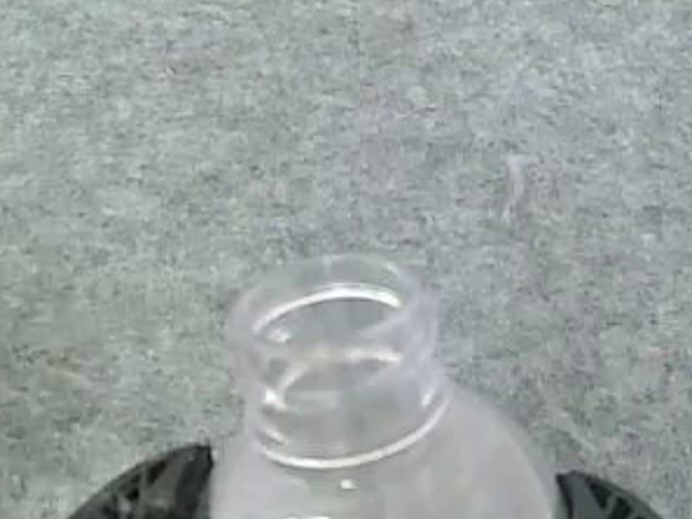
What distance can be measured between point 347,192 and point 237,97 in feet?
0.198

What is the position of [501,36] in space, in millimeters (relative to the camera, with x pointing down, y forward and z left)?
(-88, 419, -62)

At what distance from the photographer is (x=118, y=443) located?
0.310 m

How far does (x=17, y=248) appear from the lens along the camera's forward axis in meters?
0.352

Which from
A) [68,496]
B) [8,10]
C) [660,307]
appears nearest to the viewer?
[68,496]

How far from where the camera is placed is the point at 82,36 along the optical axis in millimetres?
413

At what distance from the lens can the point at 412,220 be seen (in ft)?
1.187

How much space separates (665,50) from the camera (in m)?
0.417

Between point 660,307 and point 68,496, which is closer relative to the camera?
point 68,496

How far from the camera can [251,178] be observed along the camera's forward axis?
1.222 feet

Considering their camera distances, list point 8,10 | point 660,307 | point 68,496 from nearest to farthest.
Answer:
1. point 68,496
2. point 660,307
3. point 8,10

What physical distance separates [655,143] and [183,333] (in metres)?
0.186

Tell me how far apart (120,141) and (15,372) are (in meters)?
0.097

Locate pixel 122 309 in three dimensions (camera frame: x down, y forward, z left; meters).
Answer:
(0.016, 0.338, 0.071)

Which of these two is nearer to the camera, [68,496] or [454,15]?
[68,496]

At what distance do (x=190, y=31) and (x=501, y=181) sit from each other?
13.6 centimetres

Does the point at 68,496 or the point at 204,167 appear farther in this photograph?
the point at 204,167

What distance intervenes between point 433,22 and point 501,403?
17.4 centimetres

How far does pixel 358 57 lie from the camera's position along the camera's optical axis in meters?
0.410

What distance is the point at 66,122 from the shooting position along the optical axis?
38.6 cm

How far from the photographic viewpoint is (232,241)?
35.5cm

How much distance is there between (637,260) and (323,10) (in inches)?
6.42

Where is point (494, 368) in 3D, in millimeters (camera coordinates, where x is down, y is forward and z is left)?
(34, 327, -47)
